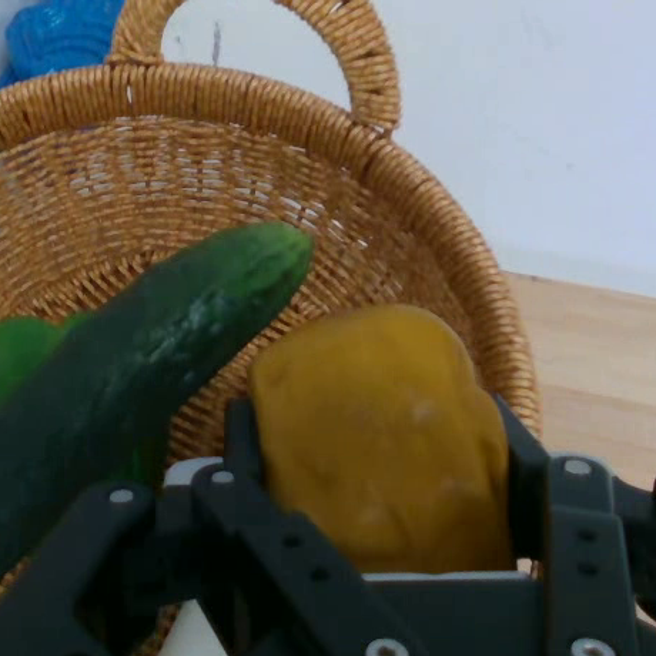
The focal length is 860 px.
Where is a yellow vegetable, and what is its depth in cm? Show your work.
Location: (374, 429)
Edge pixels: (261, 449), (506, 433)
Size in pixels = √((506 − 261)² + (449 − 433)²) = 246 px
True size ≈ 4.5 cm
Depth = focal length × true size / size in pixels = 860 × 4.5 / 246 = 15.7 cm
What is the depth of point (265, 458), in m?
0.159
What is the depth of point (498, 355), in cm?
26.7
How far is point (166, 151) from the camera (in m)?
0.353
